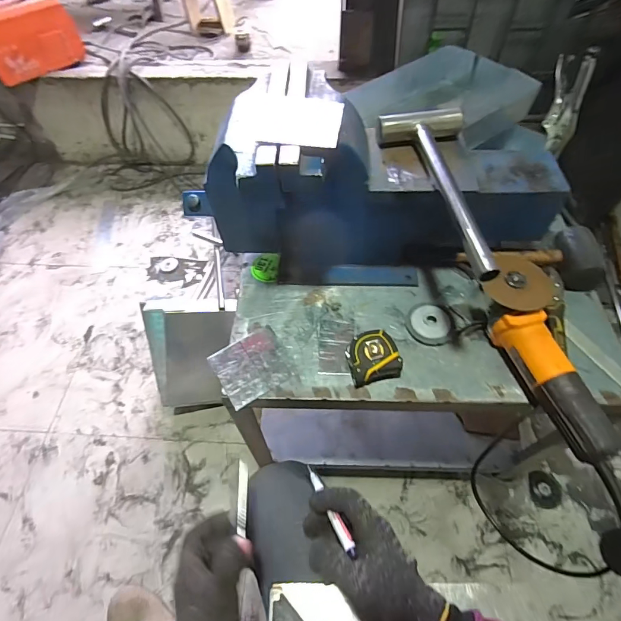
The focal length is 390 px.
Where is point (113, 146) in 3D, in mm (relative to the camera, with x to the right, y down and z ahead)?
(-849, -706, 1682)

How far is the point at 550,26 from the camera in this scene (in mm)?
1316

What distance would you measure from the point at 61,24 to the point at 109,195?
58.4cm

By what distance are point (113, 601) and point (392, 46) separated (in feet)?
5.74

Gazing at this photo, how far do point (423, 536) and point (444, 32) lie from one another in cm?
155.8

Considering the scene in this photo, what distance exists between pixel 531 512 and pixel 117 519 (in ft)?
3.23

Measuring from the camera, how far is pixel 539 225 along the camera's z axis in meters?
0.61

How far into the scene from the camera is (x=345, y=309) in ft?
2.14

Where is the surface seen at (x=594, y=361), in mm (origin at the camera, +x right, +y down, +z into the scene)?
(424, 76, 584)

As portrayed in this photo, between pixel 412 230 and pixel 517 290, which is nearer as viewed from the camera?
pixel 517 290

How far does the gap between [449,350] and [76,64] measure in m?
1.70

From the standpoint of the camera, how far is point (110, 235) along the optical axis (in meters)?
1.50

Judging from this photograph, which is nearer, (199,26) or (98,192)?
(98,192)

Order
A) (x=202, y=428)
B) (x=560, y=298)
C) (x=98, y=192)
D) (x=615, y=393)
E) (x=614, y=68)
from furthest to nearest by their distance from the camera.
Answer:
(x=98, y=192) > (x=614, y=68) > (x=202, y=428) > (x=560, y=298) > (x=615, y=393)

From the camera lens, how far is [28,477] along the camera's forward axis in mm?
1019

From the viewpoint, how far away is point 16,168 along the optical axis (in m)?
1.70

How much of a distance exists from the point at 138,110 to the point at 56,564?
146.6cm

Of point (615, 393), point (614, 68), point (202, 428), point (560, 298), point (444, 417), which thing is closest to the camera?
point (615, 393)

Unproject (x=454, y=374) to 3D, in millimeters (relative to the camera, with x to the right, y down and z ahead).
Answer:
(212, 95, 578)

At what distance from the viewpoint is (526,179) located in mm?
568

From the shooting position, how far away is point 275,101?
0.54 m

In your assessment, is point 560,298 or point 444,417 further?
point 444,417

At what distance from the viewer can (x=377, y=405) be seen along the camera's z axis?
0.56 meters
